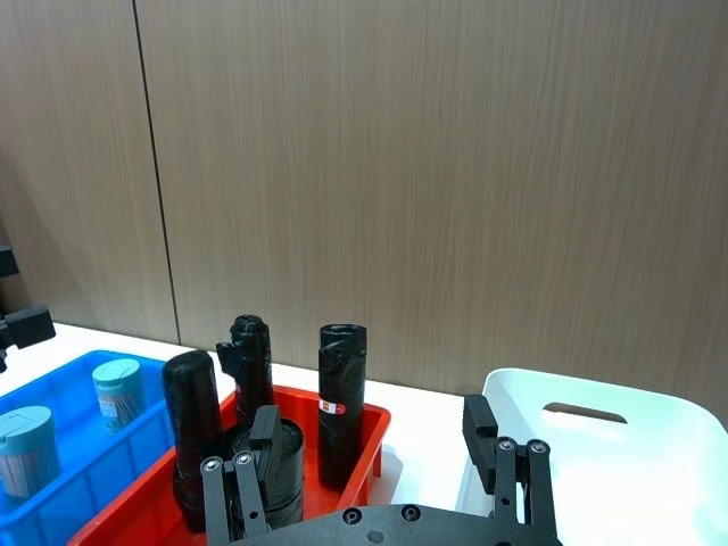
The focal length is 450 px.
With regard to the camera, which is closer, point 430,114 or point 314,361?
point 430,114

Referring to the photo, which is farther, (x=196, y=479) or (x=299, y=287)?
(x=299, y=287)

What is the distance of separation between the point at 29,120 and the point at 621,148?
2.746 feet

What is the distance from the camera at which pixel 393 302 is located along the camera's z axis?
60.8cm

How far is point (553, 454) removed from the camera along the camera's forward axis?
460mm

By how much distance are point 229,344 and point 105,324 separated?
46.6 centimetres

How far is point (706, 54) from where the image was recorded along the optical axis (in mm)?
425

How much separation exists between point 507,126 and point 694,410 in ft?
1.093

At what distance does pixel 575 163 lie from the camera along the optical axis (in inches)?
19.23

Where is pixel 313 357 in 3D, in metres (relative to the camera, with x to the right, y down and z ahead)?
(-0.073, 0.127, 0.675)

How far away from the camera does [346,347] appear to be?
0.415 meters

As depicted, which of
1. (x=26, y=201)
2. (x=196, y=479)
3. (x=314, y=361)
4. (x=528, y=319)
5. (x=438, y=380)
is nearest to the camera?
(x=196, y=479)

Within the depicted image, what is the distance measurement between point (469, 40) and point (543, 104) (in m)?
0.106

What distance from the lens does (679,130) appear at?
0.449m

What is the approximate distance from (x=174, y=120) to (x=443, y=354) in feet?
1.628

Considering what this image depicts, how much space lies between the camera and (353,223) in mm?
592

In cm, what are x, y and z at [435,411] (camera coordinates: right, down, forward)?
(9.6, 18.0, 58.5)

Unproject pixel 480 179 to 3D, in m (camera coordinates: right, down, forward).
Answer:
(0.139, -0.111, 0.525)

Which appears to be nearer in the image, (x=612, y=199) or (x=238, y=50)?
(x=612, y=199)

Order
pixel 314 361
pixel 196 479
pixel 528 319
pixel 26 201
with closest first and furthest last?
1. pixel 196 479
2. pixel 528 319
3. pixel 314 361
4. pixel 26 201

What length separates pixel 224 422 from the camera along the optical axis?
0.468m

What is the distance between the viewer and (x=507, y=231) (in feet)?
1.750

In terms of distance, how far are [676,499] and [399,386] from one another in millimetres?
335
